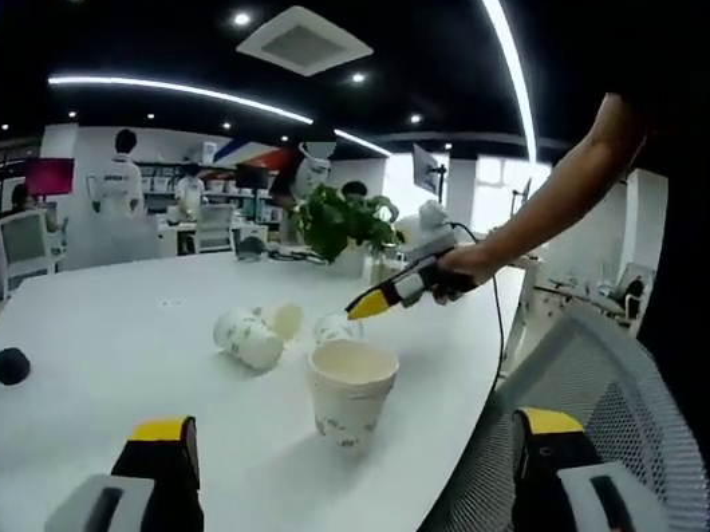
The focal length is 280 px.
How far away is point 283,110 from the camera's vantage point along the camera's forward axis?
395.7cm

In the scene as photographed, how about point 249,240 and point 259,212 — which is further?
point 259,212

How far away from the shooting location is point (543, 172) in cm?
444.2

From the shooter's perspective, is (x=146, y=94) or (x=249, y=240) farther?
(x=146, y=94)

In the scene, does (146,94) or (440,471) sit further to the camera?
(146,94)

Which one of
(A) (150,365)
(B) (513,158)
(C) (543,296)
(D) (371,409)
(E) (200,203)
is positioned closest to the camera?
(D) (371,409)

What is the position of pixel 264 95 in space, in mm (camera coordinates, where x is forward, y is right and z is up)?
(3771, -1420, 2735)

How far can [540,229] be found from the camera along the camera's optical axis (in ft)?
1.132

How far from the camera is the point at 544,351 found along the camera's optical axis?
29.1 centimetres

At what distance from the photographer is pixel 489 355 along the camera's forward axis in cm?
44.8

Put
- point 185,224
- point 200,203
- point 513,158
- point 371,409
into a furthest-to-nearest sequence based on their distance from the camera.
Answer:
point 513,158 > point 200,203 > point 185,224 > point 371,409

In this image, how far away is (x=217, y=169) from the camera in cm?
481.2

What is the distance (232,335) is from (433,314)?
1.554ft

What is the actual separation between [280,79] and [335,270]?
148.90 inches

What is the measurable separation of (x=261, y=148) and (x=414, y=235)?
6256mm

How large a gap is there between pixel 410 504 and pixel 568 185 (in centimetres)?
43.1

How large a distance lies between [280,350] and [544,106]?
4.467 meters

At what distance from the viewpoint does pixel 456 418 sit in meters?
0.281

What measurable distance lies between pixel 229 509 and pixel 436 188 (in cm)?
258.4

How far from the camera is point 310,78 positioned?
134.24 inches

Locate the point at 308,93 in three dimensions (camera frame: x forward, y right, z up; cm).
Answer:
(385.4, -71.9, 274.9)

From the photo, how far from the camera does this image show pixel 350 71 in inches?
127.14

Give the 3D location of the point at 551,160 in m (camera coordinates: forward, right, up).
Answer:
(4.312, 3.835, 2.152)
